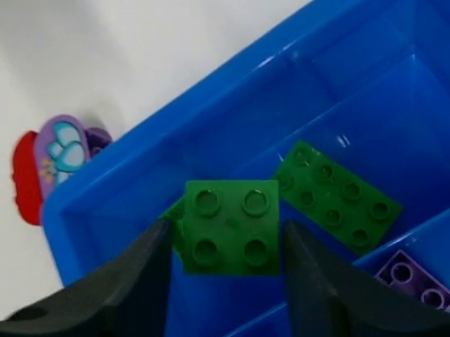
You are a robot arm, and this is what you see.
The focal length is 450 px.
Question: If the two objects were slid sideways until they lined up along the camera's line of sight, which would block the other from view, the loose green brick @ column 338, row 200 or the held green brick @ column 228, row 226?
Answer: the held green brick

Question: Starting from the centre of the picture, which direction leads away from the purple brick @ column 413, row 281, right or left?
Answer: left

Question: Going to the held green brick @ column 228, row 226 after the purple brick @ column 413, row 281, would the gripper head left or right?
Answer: left

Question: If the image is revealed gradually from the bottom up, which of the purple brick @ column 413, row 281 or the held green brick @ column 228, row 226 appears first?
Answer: the purple brick

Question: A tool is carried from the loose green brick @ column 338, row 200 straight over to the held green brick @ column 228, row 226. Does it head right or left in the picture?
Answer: left

